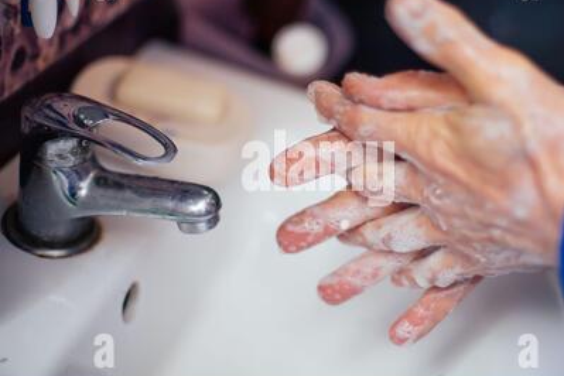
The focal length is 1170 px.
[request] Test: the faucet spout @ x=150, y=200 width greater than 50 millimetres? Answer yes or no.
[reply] No.
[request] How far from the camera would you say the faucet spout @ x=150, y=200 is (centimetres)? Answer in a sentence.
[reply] The estimated depth of the faucet spout @ x=150, y=200 from the camera is 76.1 centimetres.
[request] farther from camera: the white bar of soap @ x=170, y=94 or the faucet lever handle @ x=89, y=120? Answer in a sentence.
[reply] In this photo, of the white bar of soap @ x=170, y=94 and the faucet lever handle @ x=89, y=120, the more distant one is the white bar of soap.
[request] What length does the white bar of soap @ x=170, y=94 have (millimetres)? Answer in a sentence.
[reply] The span of the white bar of soap @ x=170, y=94 along its longest direction is 88 millimetres.
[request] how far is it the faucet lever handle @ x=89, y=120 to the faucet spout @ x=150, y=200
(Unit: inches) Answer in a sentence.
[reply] The estimated distance from the faucet spout @ x=150, y=200 to the faucet lever handle @ x=89, y=120 is 2.6 inches.
